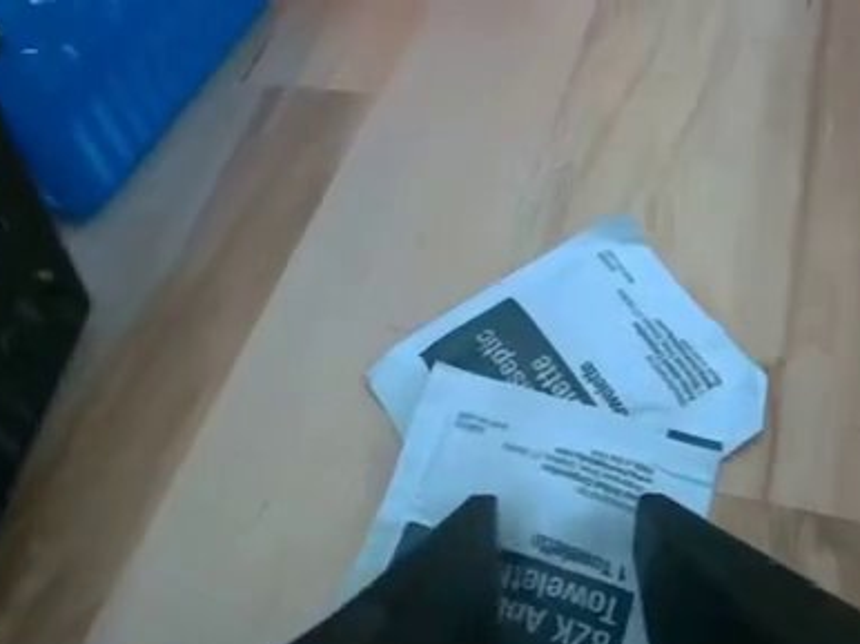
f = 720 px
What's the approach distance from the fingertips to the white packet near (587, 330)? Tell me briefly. Approx. 0.032 meters.
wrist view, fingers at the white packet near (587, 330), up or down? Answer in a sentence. Go up.
